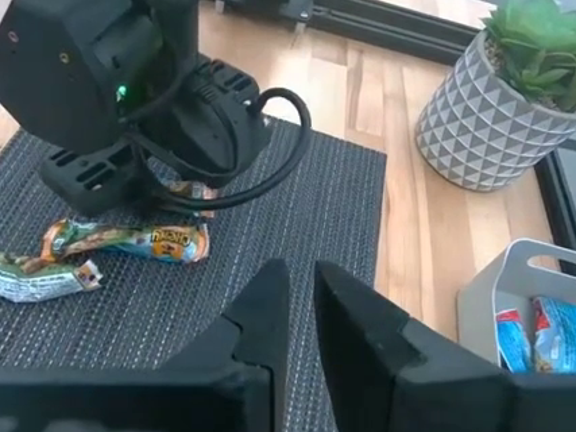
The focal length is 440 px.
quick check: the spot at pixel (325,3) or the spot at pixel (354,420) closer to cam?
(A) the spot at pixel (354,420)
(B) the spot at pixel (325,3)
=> A
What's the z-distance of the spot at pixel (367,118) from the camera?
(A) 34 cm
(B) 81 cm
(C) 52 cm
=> C
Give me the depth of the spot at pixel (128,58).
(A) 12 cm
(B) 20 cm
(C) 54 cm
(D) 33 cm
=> B
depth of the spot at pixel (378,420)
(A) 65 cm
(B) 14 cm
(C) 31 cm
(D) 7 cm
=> D
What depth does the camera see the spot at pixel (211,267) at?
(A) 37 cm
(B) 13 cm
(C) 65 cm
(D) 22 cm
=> A
